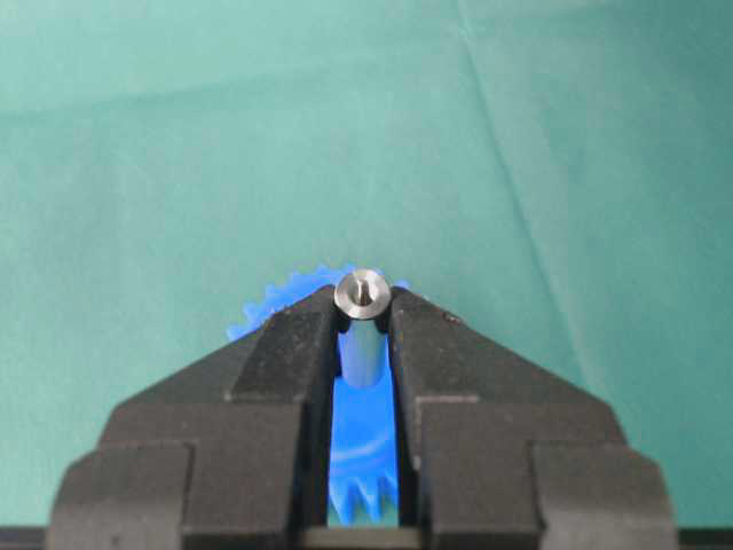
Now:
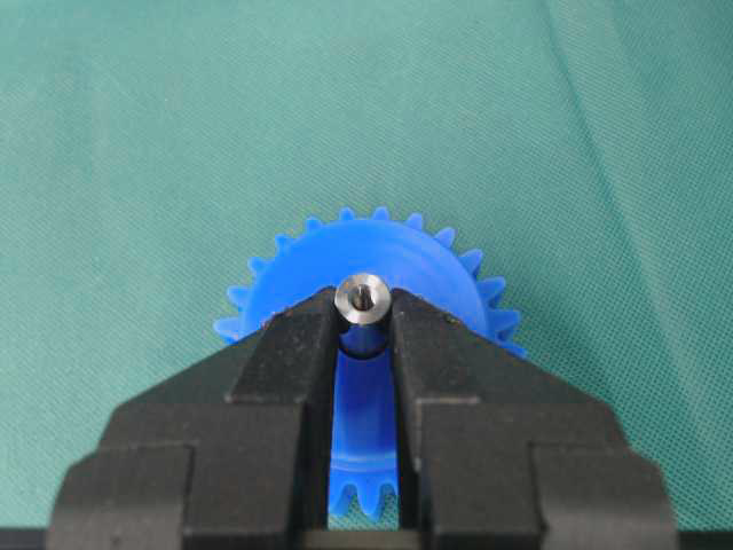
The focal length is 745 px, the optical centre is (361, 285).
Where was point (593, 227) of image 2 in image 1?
[524, 285]
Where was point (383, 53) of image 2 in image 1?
[355, 147]
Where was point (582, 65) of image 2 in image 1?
[516, 157]
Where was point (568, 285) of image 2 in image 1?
[504, 332]
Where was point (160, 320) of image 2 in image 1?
[171, 360]
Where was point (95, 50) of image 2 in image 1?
[121, 144]
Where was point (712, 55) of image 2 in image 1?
[621, 149]
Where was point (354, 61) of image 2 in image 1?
[332, 153]
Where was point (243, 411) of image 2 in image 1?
on the gripper
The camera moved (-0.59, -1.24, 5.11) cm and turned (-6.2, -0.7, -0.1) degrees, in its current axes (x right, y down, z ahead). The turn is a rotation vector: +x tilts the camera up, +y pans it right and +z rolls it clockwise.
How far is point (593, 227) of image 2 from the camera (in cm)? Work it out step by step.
Same point in image 1: (524, 285)
Lens distortion: small
Without the rotation = (524, 285) rotated by (6.2, 0.7, 0.1) degrees = (535, 204)
Parallax in x = 535 − 593 = -58 px
Pixels from centre = 535 − 361 = 174 px
Depth = (focal length × move right − pixels from centre × move ahead) ÷ parallax = (745 × (-0.59) − 174 × 5.11) ÷ (-58) = (-439.55 − 889.14) ÷ (-58) = -1328.69 ÷ (-58) = 22.9 cm
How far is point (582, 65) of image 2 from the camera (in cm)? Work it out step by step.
Same point in image 1: (516, 157)
Lens distortion: small
Without the rotation = (516, 157) rotated by (6.2, 0.7, 0.1) degrees = (530, 72)
Parallax in x = 530 − 582 = -52 px
Pixels from centre = 530 − 361 = 169 px
Depth = (focal length × move right − pixels from centre × move ahead) ÷ parallax = (745 × (-0.59) − 169 × 5.11) ÷ (-52) = (-439.55 − 863.59) ÷ (-52) = -1303.14 ÷ (-52) = 25.1 cm
